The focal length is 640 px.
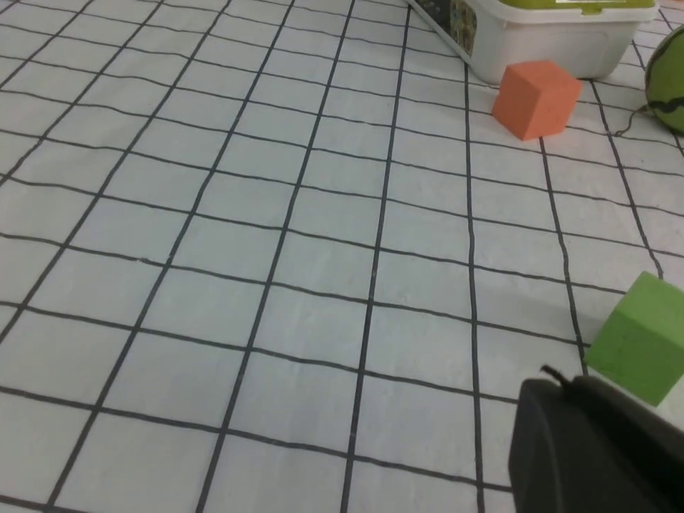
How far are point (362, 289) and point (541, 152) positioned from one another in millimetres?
179

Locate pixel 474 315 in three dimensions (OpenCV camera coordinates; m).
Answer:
(0.060, 0.027, 0.294)

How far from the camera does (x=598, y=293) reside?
12.51 inches

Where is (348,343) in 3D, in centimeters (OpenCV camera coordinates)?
(0.3, 3.7, 26.9)

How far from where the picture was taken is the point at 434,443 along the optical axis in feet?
0.79

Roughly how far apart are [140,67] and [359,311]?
0.24m

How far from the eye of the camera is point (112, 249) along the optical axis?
0.29 m

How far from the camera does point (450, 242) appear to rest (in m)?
0.33

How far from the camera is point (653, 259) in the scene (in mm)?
345

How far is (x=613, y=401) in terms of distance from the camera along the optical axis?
108mm

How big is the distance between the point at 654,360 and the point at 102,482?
0.21m

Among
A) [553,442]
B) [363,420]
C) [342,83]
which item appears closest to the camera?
[553,442]

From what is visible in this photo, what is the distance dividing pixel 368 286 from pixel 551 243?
0.356 ft

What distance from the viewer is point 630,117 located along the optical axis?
46.1 centimetres

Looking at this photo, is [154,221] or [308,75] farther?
[308,75]

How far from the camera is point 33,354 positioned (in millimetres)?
241

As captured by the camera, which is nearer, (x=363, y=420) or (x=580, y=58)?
(x=363, y=420)

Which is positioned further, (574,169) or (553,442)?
(574,169)

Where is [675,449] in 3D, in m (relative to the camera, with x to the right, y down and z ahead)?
(0.049, 0.029, 0.098)

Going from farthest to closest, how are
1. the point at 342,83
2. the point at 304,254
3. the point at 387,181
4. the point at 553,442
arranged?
the point at 342,83, the point at 387,181, the point at 304,254, the point at 553,442

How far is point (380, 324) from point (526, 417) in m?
0.17

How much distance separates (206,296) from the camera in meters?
0.28

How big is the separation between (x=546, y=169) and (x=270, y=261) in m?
0.19
